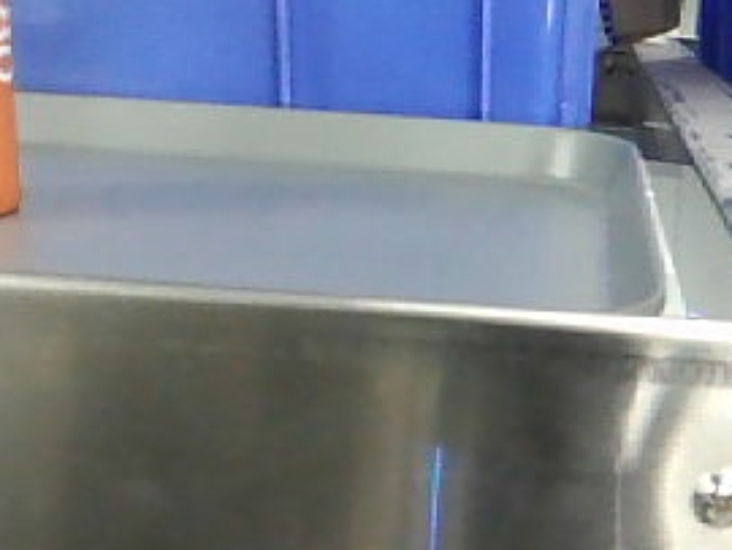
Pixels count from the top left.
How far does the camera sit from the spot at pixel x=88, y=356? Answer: 0.207 m.
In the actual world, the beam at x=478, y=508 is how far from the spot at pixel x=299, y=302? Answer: 0.042 m.
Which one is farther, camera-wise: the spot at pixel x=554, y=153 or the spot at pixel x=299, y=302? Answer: The spot at pixel x=554, y=153.
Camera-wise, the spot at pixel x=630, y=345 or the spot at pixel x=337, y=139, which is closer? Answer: The spot at pixel x=630, y=345.
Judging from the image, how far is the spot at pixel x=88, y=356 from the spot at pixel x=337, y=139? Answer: 0.245 m.
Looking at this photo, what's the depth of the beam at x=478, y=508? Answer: 0.206 m.
